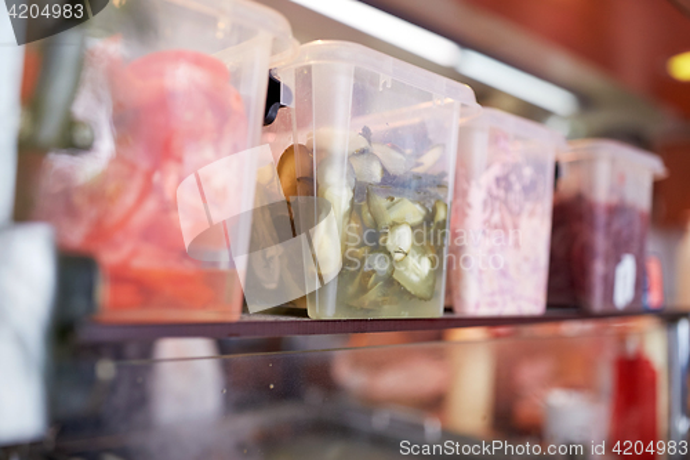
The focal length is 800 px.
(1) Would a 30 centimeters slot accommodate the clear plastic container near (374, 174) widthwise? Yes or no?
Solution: yes
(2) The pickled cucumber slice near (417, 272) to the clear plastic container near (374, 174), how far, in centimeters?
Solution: 7.8
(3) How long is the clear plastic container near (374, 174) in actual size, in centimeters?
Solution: 18.6
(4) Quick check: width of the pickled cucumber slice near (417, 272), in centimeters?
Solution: 3.9
